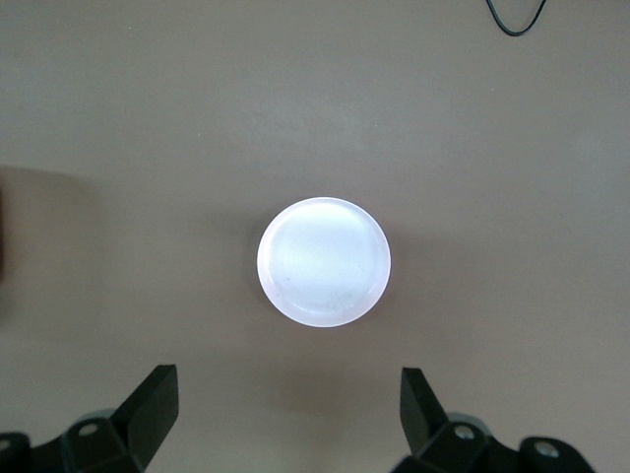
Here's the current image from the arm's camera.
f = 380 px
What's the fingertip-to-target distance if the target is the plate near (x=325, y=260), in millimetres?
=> 381 millimetres
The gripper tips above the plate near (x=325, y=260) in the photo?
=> no
